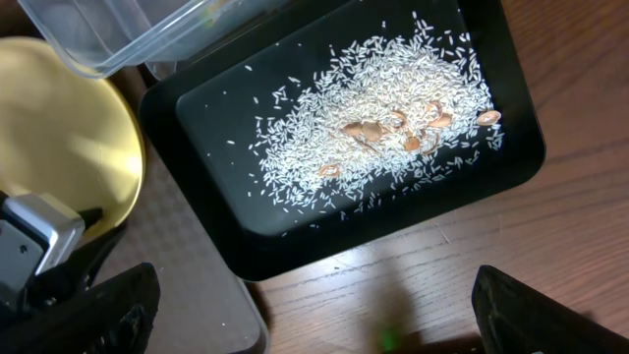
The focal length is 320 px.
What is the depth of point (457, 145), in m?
0.268
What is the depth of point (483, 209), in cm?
28.6
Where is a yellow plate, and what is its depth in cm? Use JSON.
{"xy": [71, 137], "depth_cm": 30.4}
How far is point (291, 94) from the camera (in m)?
0.271
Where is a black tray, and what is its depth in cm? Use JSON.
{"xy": [267, 244], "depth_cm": 31.7}
